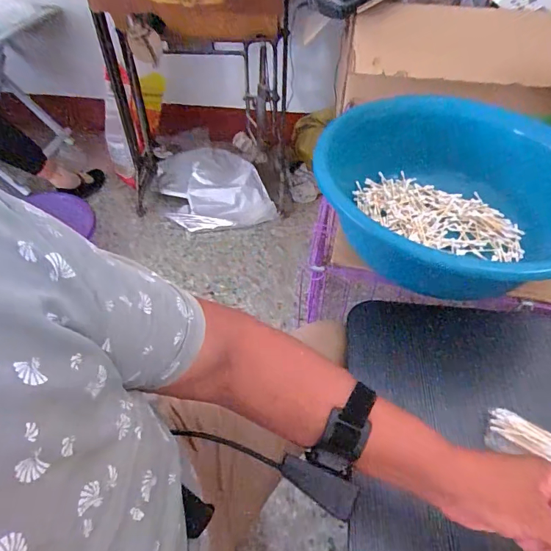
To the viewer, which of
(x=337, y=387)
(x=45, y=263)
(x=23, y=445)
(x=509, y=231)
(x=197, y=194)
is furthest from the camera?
(x=197, y=194)

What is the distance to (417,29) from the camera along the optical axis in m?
0.893

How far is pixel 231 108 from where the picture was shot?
156.3 centimetres

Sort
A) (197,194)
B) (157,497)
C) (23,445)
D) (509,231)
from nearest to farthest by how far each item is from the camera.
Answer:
(23,445)
(157,497)
(509,231)
(197,194)

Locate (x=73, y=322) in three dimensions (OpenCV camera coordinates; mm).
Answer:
(-112, 26, 227)

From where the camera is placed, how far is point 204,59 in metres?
1.235

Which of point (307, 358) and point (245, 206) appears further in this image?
point (245, 206)

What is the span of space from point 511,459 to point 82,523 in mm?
322

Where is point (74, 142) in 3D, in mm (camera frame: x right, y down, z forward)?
(-833, -550, 1698)

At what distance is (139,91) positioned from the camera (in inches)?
56.92

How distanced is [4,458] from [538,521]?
368 millimetres

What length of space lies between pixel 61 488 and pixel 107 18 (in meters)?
1.343

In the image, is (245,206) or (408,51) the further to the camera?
(245,206)

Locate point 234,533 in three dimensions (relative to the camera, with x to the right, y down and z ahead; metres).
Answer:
(-0.051, 0.320, 0.509)

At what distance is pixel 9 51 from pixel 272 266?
1220 millimetres

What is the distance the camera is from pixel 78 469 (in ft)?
0.733

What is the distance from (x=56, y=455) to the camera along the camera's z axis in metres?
0.212

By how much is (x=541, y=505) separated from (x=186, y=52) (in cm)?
131.1

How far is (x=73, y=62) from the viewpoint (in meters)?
1.414

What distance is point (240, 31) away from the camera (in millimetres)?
1093

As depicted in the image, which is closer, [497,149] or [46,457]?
[46,457]

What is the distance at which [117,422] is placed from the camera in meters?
0.250

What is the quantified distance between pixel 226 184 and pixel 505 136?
96.0 centimetres
